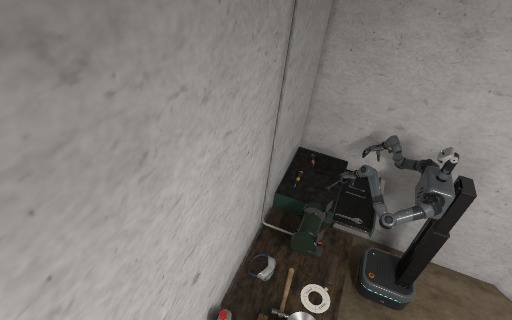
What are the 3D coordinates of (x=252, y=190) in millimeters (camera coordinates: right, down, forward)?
(-19, 164, 1657)

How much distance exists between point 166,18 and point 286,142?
1.681 meters

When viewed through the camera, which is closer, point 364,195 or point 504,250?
point 364,195

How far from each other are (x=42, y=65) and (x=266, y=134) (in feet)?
4.023

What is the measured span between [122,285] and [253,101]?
0.769 metres

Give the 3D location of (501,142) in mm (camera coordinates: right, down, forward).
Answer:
(1801, -128, 2261)

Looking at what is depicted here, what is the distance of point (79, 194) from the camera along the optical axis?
49.8cm

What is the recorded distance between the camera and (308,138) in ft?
9.433

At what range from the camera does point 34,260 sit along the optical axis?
45.5 centimetres

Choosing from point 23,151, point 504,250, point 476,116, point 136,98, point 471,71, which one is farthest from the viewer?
point 504,250

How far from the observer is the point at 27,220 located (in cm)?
42.3

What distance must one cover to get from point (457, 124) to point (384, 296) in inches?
60.10

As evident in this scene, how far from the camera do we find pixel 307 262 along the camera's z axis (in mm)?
2001

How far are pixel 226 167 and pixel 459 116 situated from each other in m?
1.997

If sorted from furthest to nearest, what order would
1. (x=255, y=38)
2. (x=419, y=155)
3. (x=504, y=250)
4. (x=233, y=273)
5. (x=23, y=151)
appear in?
(x=504, y=250), (x=419, y=155), (x=233, y=273), (x=255, y=38), (x=23, y=151)

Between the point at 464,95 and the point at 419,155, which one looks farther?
the point at 419,155

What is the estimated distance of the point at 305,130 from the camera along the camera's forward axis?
9.314ft

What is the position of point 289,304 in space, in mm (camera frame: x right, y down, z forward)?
(193, 832, 1775)

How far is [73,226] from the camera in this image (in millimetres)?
508

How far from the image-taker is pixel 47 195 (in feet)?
1.448

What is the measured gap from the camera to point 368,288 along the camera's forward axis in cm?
265.9

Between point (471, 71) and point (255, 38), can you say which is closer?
point (255, 38)

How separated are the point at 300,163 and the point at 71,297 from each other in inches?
87.98
